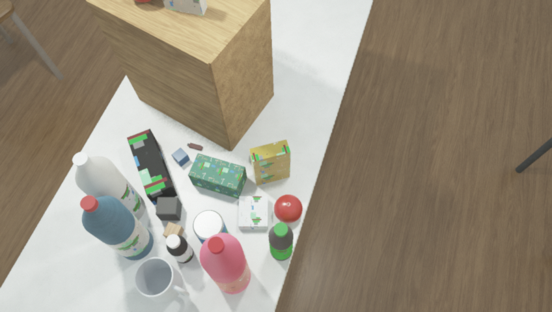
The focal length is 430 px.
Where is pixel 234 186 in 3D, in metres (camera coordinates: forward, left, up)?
(1.113, 0.106, -0.078)

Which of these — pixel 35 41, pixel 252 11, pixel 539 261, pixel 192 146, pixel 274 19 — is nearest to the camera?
pixel 252 11

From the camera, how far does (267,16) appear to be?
1001 millimetres

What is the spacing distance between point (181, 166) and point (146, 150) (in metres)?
0.107

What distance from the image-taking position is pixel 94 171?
0.911m

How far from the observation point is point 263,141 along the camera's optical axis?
1248mm

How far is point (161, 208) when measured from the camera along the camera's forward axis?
1104 mm

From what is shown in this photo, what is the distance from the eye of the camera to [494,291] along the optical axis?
5.350ft

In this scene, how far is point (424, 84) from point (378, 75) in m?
0.216

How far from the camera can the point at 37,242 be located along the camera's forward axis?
3.700 feet

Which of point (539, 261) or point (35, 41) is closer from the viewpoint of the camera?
point (539, 261)

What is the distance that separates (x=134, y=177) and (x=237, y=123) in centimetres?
32.6

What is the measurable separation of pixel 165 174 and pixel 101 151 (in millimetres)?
244

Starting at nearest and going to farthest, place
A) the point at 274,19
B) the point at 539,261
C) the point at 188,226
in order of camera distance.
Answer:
1. the point at 188,226
2. the point at 274,19
3. the point at 539,261

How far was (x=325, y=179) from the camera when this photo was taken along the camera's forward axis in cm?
184.2

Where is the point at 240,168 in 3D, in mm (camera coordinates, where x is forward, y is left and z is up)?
(1134, 93, -33)

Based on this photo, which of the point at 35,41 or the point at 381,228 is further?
the point at 35,41

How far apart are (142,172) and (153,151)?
6.6 centimetres

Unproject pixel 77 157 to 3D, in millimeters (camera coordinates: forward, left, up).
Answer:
(886, 404, -3)

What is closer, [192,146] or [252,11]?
[252,11]

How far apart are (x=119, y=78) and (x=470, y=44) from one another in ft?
5.651

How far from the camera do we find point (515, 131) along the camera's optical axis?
1927 millimetres

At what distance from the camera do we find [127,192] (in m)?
1.032
